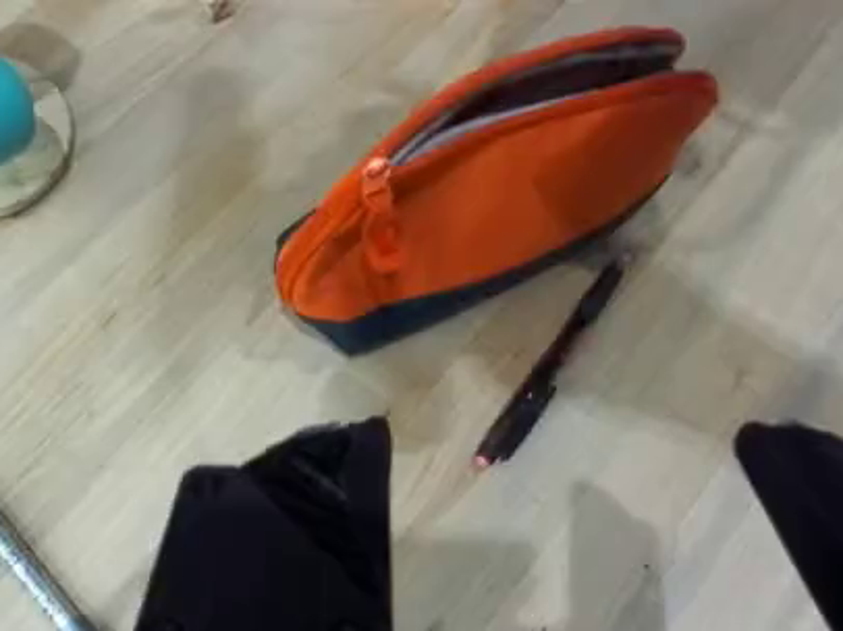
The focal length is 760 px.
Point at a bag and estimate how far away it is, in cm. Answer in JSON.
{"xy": [503, 177], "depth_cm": 33.0}
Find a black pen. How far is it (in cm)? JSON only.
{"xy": [551, 372], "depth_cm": 38.3}
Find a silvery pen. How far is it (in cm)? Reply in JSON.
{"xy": [25, 571], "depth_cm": 33.7}
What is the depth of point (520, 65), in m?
0.32
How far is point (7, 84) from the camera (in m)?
0.33
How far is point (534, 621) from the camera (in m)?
0.35
